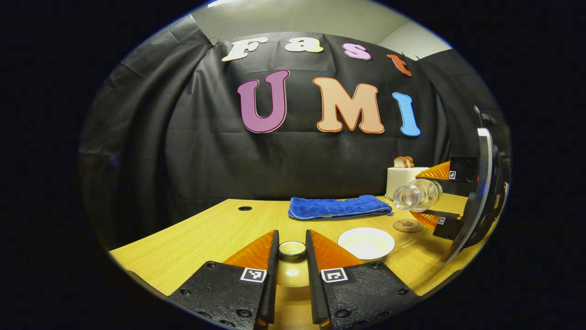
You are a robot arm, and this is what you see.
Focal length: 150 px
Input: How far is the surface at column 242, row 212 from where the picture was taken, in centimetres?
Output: roughly 45.3 cm
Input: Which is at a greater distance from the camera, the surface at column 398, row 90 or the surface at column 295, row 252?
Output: the surface at column 398, row 90
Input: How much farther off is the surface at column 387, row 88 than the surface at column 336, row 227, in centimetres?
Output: roughly 24.4 cm
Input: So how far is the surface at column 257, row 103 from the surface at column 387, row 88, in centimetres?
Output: roughly 70.3 cm
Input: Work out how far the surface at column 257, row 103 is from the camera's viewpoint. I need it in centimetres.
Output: roughly 57.8 cm
